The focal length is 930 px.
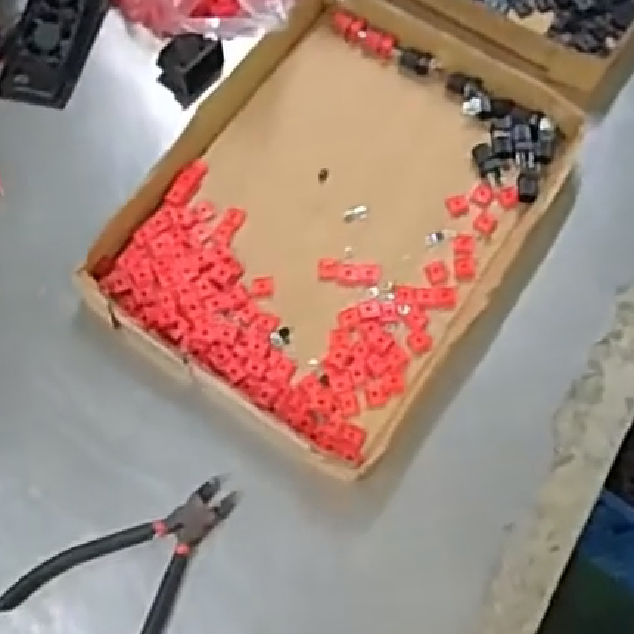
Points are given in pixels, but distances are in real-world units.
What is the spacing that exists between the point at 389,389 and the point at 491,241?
0.131 m

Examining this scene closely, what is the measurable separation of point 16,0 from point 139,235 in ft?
0.774

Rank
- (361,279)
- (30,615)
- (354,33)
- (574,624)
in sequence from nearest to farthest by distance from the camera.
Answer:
(30,615), (361,279), (354,33), (574,624)

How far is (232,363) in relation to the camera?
61.4cm

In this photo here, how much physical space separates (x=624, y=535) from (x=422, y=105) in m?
0.721

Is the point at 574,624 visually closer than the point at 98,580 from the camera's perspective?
No

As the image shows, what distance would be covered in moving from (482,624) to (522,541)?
55 mm

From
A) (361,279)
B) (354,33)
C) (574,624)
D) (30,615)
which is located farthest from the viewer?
(574,624)

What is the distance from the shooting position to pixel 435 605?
1.925 feet

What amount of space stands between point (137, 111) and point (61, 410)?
23.2 cm

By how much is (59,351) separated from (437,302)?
25.9cm

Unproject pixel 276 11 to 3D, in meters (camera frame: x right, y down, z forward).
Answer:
(-0.029, -0.223, 0.661)

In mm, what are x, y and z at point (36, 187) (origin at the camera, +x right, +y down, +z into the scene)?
(-207, -95, 671)

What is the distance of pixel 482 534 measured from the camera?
604mm

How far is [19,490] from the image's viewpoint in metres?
0.601

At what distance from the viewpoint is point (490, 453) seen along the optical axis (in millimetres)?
626

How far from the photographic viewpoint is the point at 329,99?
69.5 centimetres

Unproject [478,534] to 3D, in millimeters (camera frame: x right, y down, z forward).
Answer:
(99, 133, 604)

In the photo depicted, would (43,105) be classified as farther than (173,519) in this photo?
Yes

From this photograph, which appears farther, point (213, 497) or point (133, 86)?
point (133, 86)

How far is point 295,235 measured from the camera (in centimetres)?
65.6

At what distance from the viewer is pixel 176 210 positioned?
2.152 feet

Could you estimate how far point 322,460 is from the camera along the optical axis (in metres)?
0.593
